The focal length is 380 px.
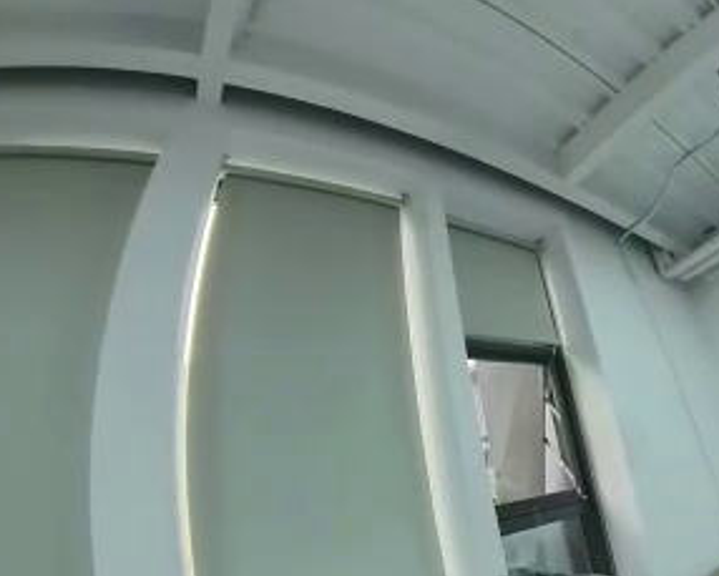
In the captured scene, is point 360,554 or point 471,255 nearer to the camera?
point 360,554

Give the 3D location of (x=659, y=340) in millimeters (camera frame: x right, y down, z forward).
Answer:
(1635, 218, 1662)

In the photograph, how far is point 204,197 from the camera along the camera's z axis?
4.843 ft

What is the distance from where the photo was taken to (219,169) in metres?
1.60

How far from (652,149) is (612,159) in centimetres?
23.8

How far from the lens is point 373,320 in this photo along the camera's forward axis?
1500 millimetres

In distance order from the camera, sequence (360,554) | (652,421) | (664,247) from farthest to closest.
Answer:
(664,247), (652,421), (360,554)

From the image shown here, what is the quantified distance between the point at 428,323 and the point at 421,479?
56.0 cm

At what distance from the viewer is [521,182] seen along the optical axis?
1.98 metres

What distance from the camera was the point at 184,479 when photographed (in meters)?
1.07

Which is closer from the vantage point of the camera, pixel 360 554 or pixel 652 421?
pixel 360 554

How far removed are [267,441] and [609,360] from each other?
1463mm

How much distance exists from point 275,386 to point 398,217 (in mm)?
938

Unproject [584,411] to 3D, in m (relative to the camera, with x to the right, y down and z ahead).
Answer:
(1.013, 0.550, 1.480)

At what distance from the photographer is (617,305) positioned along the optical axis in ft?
5.57

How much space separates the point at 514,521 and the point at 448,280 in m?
1.01

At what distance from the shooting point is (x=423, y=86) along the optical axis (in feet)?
5.59

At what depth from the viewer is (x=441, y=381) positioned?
4.087 ft

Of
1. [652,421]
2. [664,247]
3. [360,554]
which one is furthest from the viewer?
[664,247]

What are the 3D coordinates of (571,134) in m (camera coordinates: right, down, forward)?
(0.999, -0.855, 1.772)

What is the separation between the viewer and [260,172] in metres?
1.73

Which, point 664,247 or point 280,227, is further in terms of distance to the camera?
point 664,247

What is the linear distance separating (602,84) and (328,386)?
1768 millimetres
